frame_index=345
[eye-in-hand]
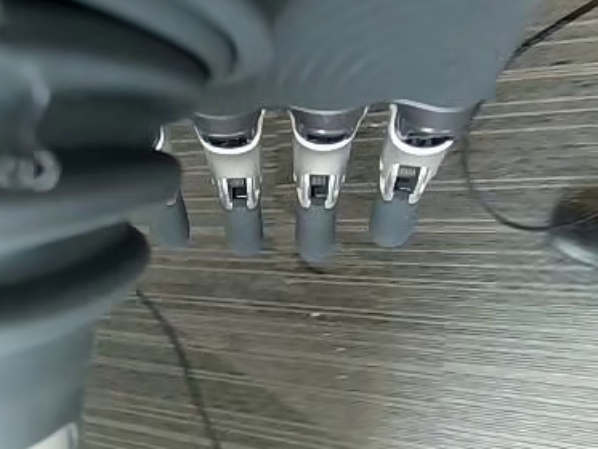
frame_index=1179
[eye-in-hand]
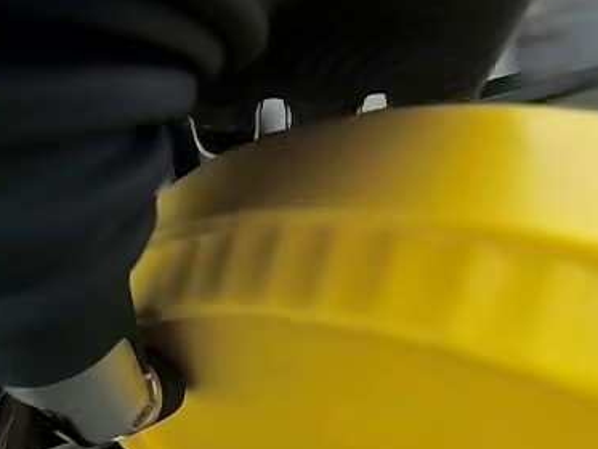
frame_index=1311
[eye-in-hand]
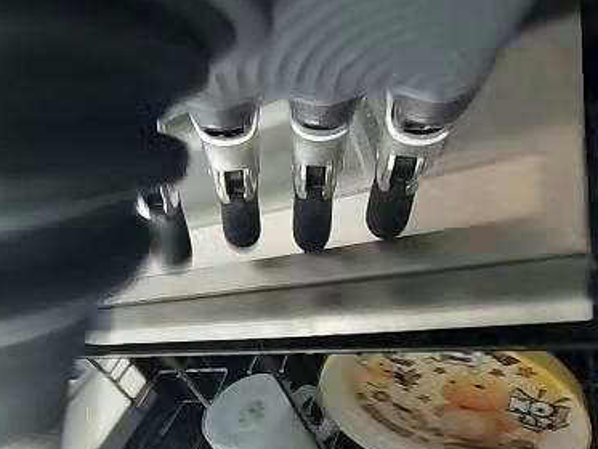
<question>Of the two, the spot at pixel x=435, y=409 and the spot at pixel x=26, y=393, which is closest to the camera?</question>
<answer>spot at pixel x=26, y=393</answer>
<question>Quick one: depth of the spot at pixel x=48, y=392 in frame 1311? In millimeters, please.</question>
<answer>73</answer>
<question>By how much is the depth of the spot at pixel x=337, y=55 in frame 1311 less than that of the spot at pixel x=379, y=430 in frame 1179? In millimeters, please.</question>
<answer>25</answer>
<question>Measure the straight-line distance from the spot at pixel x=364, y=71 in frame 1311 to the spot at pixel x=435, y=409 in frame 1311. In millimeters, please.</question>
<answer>353</answer>
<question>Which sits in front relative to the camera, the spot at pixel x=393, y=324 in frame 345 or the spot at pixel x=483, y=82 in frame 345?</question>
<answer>spot at pixel x=483, y=82 in frame 345</answer>
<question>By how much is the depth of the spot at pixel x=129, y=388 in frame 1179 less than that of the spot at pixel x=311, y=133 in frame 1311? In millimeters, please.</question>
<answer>56</answer>
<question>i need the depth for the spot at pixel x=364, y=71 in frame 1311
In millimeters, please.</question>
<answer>83</answer>
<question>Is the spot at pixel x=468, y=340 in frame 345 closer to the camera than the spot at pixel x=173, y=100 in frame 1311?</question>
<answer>No</answer>
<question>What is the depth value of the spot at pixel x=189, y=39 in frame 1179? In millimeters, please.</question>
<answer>59</answer>
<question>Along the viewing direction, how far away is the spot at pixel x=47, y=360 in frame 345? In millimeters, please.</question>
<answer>57</answer>
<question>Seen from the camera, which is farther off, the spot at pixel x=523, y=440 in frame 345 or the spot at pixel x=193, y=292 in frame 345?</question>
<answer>spot at pixel x=193, y=292 in frame 345</answer>
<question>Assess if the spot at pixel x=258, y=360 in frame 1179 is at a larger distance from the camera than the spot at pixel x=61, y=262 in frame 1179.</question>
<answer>Yes</answer>
